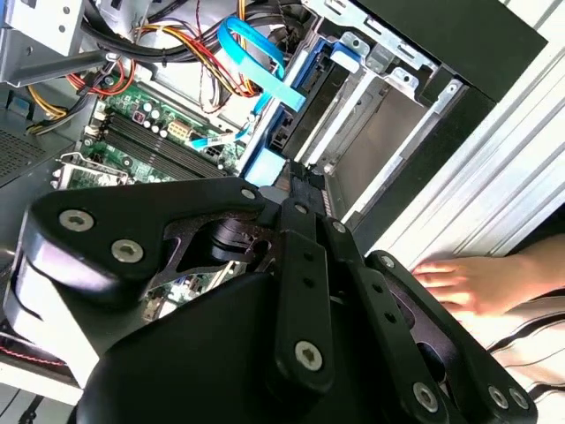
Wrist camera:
Operator: Estimate the camera's range to the surface at (387, 104).
Robot: Roughly 323 mm.
Operator: What is the distance between the surface at (18, 80) and the surface at (387, 104), measured point to point?
Robot: Roughly 284 mm.
Operator: Give me the depth of the surface at (108, 297).
Robot: Roughly 66 mm.
